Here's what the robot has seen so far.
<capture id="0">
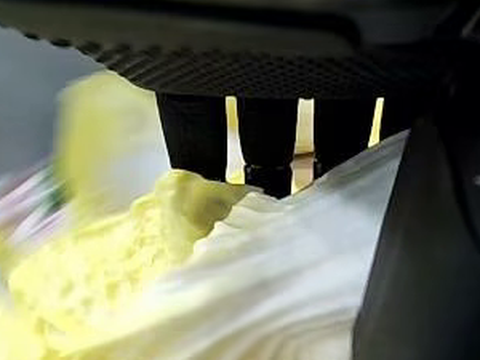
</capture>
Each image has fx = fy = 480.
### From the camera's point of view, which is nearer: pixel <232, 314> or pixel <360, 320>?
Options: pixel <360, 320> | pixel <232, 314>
pixel <360, 320>

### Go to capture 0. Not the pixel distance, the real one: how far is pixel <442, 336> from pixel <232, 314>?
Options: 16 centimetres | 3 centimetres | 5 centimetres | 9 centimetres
5 centimetres

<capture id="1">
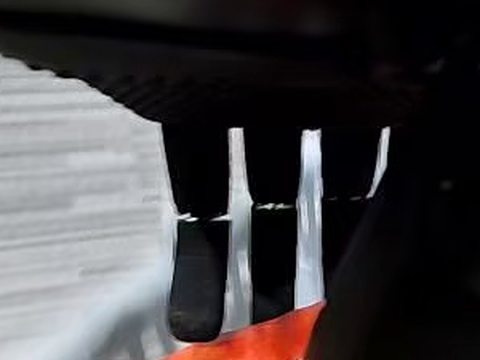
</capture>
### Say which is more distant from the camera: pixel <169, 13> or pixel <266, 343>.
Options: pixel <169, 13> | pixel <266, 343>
pixel <266, 343>

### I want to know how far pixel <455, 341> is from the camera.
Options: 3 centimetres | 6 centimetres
6 centimetres

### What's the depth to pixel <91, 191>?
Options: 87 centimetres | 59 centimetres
87 centimetres

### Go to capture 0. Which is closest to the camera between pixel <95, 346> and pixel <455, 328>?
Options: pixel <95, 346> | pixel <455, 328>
pixel <455, 328>

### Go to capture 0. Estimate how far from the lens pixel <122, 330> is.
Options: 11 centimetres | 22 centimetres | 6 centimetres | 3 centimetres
11 centimetres

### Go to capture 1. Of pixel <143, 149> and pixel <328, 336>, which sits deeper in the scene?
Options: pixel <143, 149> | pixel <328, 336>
pixel <143, 149>

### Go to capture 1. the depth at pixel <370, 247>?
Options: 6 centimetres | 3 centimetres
6 centimetres

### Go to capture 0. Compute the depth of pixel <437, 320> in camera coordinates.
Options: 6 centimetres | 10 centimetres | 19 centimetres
6 centimetres

